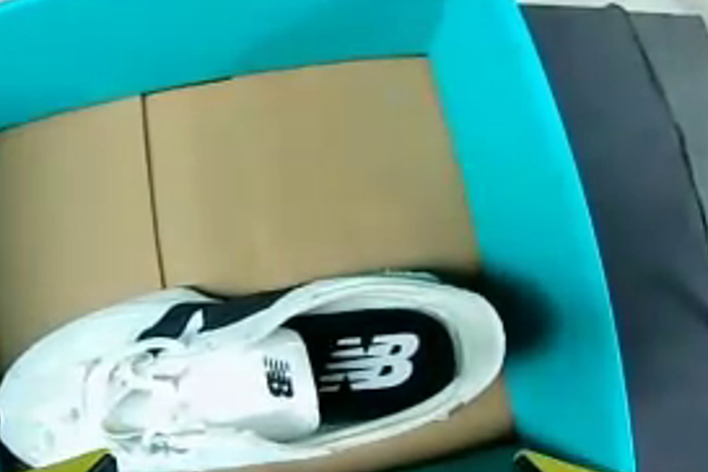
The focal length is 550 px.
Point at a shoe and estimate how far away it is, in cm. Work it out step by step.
Pixel: (177, 382)
Opposite edges: (242, 300), (258, 463)
Size in the image = sqrt((258 - 242)^2 + (463 - 300)^2) = 164 px
True size: about 8.0 cm
Distance = focal length * true size / size in the image = 550 * 8.0 / 164 = 26.8 cm
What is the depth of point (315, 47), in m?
0.349
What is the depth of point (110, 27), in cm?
27.9
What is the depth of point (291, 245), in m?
0.353
